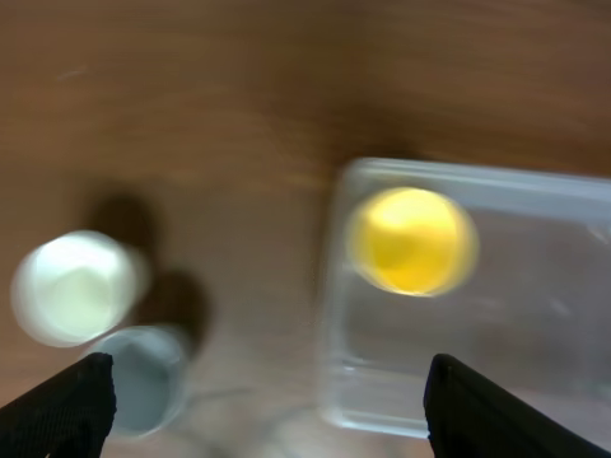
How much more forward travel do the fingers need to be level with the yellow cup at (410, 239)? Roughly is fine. 196 millimeters
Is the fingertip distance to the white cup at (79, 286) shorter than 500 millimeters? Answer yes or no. yes
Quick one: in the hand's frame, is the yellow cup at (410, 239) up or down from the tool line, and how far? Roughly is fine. down: 63 millimeters
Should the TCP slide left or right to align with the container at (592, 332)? right
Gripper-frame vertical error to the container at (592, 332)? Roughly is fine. down: 173 millimeters
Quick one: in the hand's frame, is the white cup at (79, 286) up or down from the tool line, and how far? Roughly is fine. down: 115 millimeters
